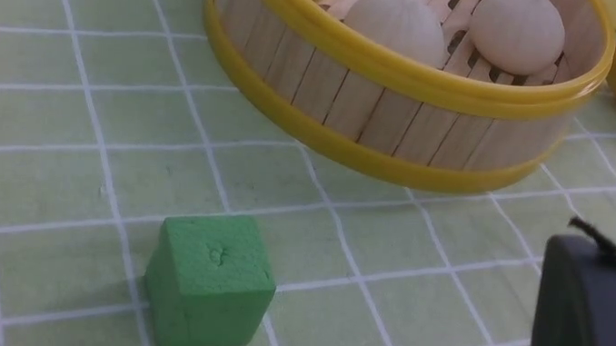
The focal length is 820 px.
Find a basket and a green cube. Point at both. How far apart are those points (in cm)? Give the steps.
Basket: at (452, 128), depth: about 37.4 cm
Green cube: at (209, 269), depth: about 27.7 cm
Gap in the image plane: about 11.0 cm
Depth gap = 37.4 - 27.7 = 9.7 cm
Total distance = sqrt(gap in the image plane^2 + depth gap^2) = sqrt(11.0^2 + 9.7^2) = 14.7 cm
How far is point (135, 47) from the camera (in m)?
0.40
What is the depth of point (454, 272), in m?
0.36
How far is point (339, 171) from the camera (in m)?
0.39
